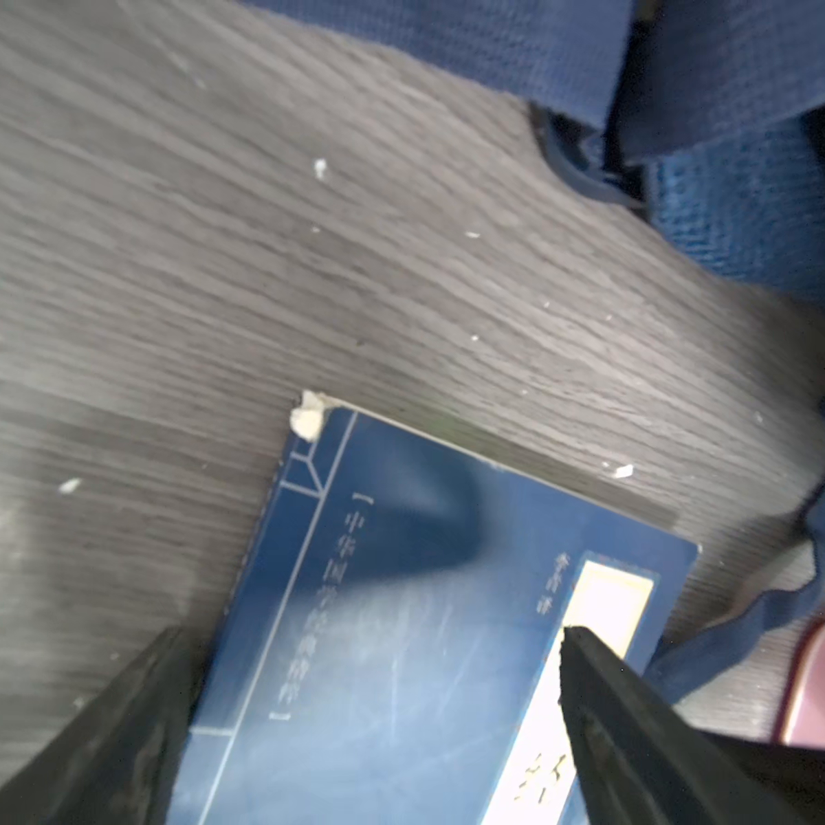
**Question:** Figure out if the end effector must move up or down in its own image frame to point at the thick blue book. Return JSON.
**Answer:** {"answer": "down"}

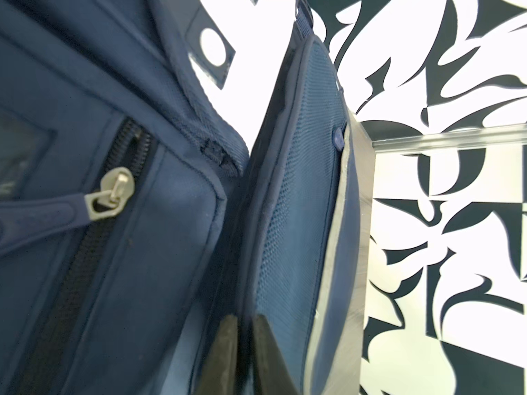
**Question:** Figure out if the end effector must move up or down in its own image frame to point at the bag at column 81, row 176. Return JSON.
**Answer:** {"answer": "up"}

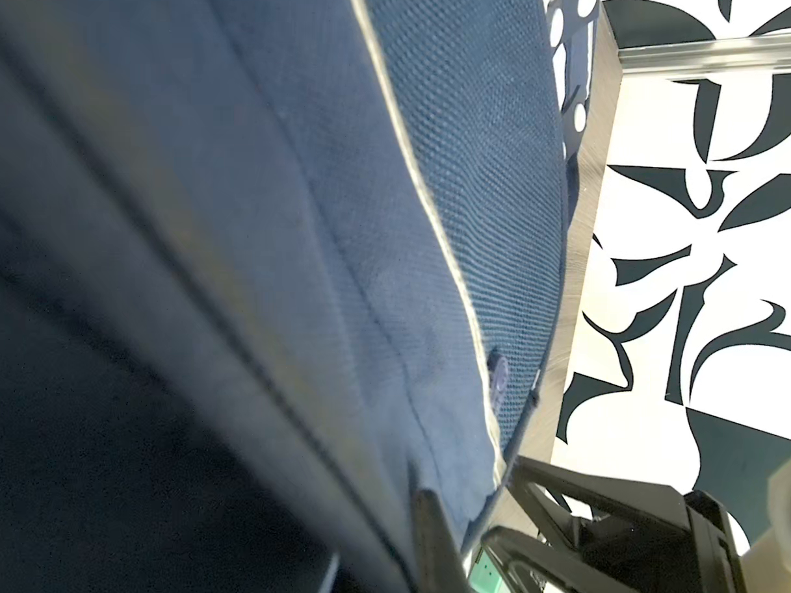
**Question:** Figure out if the end effector must move up or down in its own image frame to point at the navy fabric at column 485, row 120. Return JSON.
**Answer:** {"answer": "up"}

